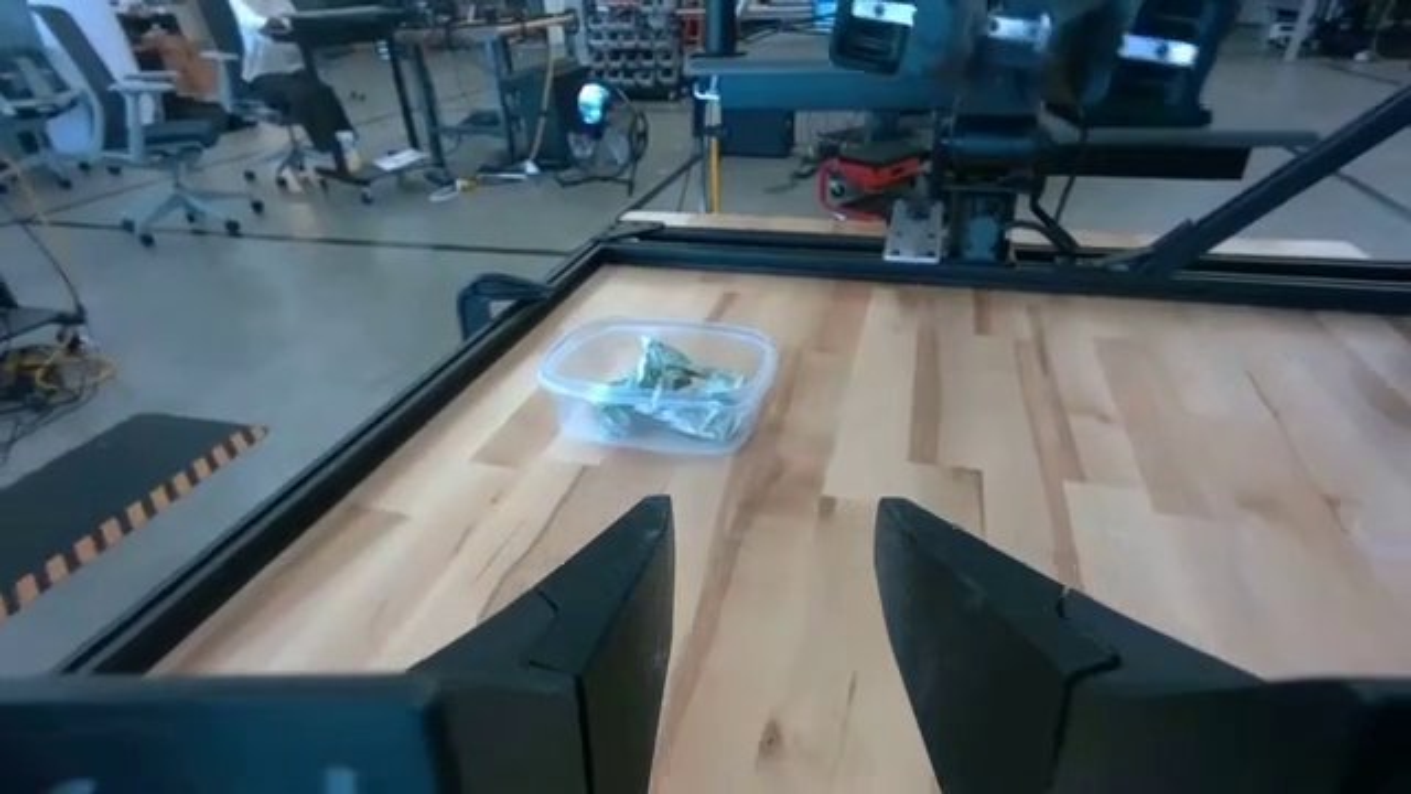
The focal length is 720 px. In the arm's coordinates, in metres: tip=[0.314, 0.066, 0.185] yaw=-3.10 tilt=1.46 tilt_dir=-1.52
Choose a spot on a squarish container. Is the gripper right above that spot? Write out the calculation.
Squarish container: at (614, 415)
Where the gripper would land: below the image
Error right in the image ≈ -0.077 m
Error up in the image ≈ 0.300 m
Image right, in the arm's axes = (cos(yaw), sin(yaw)) = (cos(-3.10), sin(-3.10)) = (-0.999, -0.042)
Image up, in the arm's axes = (-sin(yaw), cos(yaw)) = (0.042, -0.999)
Move = error right × image right + error up × image up = -0.077 × (-0.999, -0.042) + 0.300 × (0.042, -0.999) = (0.090, -0.296) m
Goal = tip + move = (0.314, 0.066) + (0.090, -0.296) = (0.404, -0.230) m
Length of the move = √(0.090² + (-0.296)²) = 0.309 m
Lined up (within 0.02 m)? 0.309 ≥ 0.02, so no
